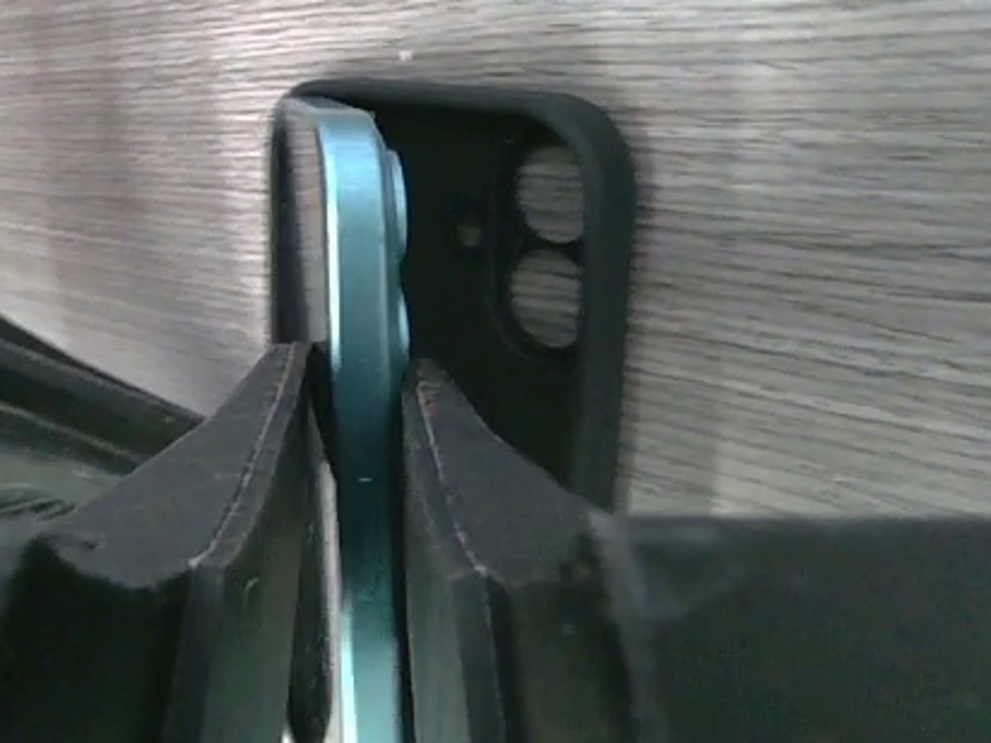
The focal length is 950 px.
Figure out whether the black phone case near (600, 383) lies left or right of the hand.
right
How far are the gripper fingertips from the teal phone near (371, 241)? Use centimetres. A rough figure will do. Leave out the unit.
4
